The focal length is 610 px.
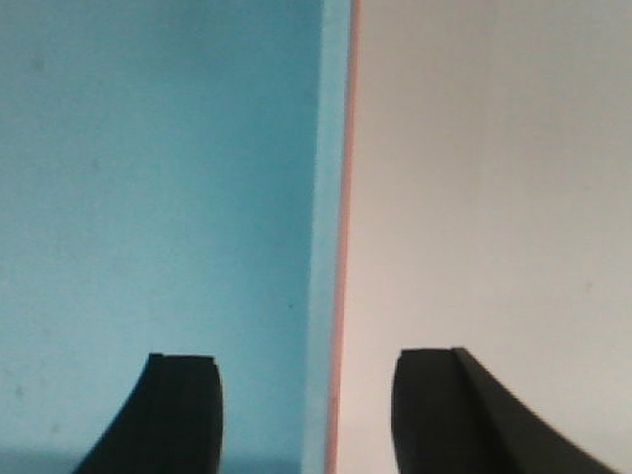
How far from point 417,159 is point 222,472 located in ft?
0.466

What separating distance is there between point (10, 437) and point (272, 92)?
16.5cm

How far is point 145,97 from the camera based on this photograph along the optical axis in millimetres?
220

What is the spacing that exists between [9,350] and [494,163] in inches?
7.67

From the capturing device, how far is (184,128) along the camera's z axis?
0.220 metres

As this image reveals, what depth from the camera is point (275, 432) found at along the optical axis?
237 millimetres

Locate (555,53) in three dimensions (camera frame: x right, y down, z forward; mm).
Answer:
(85, -65, 218)

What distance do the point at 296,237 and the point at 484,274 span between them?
0.240 ft

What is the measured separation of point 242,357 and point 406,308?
0.066 meters

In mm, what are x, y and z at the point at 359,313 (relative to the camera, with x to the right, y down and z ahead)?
(17, 30, 241)

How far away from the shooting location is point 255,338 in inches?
9.06

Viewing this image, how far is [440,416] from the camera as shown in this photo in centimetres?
9.5

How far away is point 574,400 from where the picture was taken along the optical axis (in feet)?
0.781

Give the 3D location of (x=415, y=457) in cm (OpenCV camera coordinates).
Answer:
(1.4, 3.2, 9.0)

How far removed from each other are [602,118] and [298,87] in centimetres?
10.9

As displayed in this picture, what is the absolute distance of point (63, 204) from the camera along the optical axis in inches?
8.93

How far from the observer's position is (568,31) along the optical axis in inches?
8.51

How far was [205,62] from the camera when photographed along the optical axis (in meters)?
0.218
